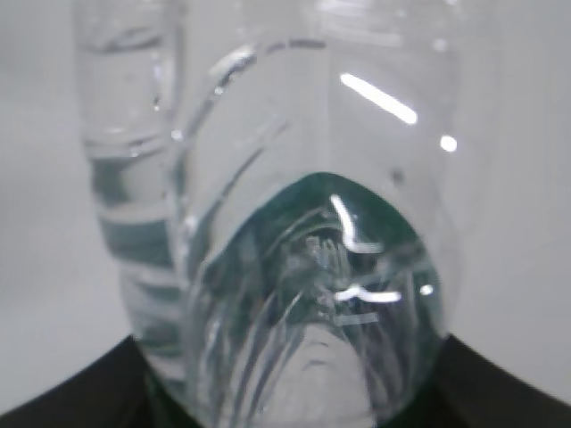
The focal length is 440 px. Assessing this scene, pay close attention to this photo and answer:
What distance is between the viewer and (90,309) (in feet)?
0.957

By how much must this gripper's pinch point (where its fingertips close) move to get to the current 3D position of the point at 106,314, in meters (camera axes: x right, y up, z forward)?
(-0.126, -0.057, 0.189)

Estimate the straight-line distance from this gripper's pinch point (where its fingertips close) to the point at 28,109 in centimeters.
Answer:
18.1

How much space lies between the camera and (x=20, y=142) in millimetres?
222

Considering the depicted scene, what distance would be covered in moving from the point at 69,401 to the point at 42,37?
0.713 ft

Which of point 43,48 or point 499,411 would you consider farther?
point 43,48

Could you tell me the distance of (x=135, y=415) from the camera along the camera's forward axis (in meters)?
0.062

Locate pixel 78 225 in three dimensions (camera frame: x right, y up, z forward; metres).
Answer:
(-0.128, -0.017, 0.270)

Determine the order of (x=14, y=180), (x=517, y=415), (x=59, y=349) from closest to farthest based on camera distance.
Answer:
(x=517, y=415), (x=14, y=180), (x=59, y=349)

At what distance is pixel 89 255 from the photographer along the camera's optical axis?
0.929 feet

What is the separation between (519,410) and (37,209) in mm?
244

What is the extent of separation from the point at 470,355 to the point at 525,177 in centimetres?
27.8

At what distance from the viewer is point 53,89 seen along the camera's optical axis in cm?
23.8

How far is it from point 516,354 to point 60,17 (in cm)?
36.1

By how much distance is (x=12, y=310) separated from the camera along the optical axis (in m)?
0.230

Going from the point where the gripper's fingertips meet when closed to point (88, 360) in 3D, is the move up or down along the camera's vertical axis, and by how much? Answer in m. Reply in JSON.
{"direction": "down", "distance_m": 0.084}

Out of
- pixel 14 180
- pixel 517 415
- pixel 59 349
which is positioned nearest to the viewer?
pixel 517 415

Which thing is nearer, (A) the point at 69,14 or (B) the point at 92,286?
(A) the point at 69,14

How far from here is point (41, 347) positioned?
0.253m

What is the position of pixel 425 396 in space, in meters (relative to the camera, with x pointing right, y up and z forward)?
(0.022, -0.032, 0.070)

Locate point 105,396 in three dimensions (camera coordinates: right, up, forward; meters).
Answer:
(-0.027, -0.030, 0.067)

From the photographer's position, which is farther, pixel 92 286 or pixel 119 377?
pixel 92 286

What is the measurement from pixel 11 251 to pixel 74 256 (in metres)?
0.048

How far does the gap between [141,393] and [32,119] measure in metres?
0.206

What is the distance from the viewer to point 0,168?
0.700 feet

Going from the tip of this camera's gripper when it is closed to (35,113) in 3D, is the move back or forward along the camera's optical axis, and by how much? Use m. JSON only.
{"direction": "forward", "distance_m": 0.108}

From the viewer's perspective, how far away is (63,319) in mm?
268
